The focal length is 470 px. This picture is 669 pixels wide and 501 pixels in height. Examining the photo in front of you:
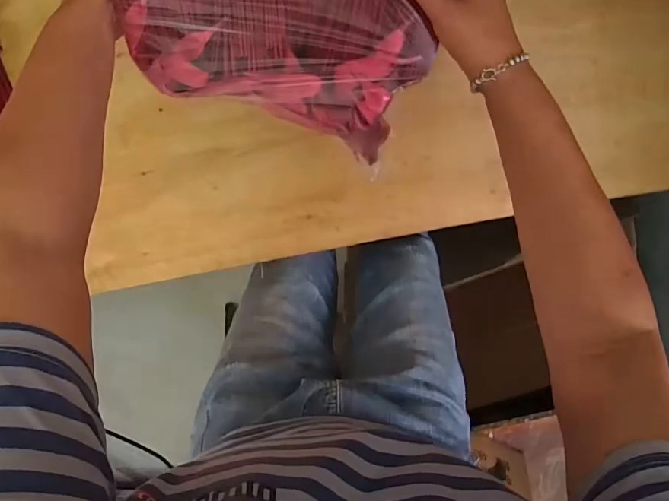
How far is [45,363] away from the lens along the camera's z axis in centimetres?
17.4

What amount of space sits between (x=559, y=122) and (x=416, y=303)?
0.381m

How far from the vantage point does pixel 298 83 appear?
347mm

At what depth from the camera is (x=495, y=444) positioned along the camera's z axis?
0.853 meters

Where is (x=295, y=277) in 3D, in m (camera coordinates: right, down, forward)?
(-0.057, 0.039, 0.681)

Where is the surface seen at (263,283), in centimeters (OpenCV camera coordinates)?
(-10.1, 4.7, 66.6)

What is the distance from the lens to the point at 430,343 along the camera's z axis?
1.955ft

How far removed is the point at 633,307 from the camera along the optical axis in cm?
26.2

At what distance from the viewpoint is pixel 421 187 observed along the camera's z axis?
0.591 metres

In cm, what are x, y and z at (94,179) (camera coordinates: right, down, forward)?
(-16.2, -5.1, 28.9)

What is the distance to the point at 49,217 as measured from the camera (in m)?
0.238

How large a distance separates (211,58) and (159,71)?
0.152 ft

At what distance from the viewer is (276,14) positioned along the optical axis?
1.039 ft

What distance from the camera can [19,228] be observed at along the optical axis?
21.9 cm
